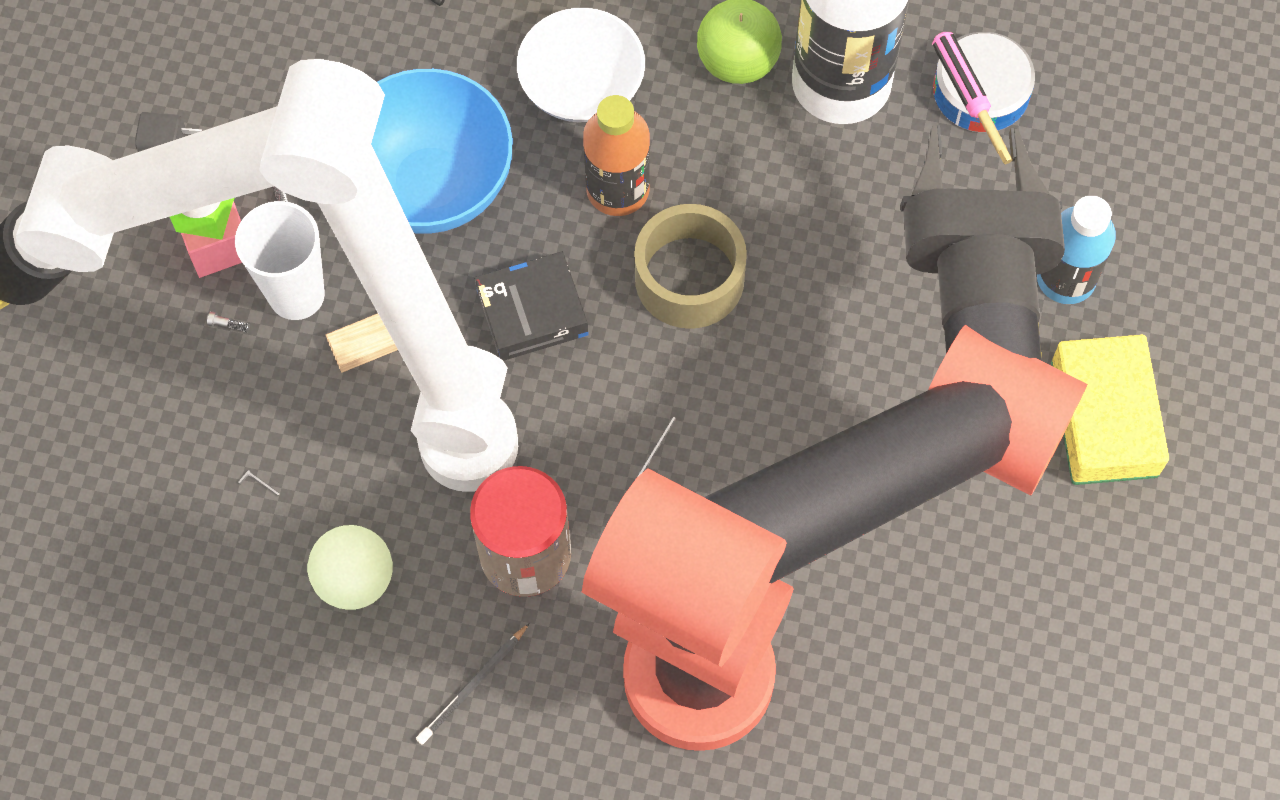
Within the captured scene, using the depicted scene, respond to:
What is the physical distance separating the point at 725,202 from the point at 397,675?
19.50 inches

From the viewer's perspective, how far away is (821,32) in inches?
72.94

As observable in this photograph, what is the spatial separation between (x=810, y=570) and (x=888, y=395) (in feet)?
0.548

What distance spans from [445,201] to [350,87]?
22.64 inches

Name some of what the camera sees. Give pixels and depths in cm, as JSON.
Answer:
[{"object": "cup", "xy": [281, 250], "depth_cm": 188.8}]

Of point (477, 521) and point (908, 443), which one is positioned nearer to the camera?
point (908, 443)

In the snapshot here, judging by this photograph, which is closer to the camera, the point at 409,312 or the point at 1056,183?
the point at 409,312

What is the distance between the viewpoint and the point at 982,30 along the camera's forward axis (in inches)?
79.10

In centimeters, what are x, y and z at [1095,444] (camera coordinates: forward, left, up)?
(181.9, -36.6, -3.6)

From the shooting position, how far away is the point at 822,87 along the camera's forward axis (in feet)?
6.323

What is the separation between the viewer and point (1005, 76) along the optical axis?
1952 millimetres

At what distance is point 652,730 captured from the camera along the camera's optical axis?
5.764ft

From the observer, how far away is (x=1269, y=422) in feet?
6.130

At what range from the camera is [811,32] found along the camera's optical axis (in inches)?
73.52

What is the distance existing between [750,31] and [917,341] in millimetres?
302

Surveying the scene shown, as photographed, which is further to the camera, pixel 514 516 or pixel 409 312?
pixel 514 516

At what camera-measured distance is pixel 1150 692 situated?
70.24 inches

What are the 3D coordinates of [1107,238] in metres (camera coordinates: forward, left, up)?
(1.825, -0.377, 0.130)
